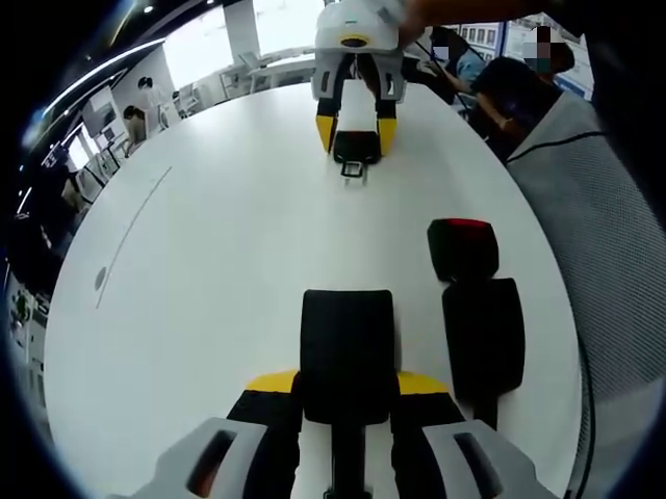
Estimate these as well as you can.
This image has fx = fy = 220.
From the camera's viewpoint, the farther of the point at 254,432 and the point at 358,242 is the point at 358,242.
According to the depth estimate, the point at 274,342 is 14.2 cm from the camera.
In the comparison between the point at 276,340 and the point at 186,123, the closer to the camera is the point at 276,340.
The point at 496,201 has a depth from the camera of 20.3 cm.
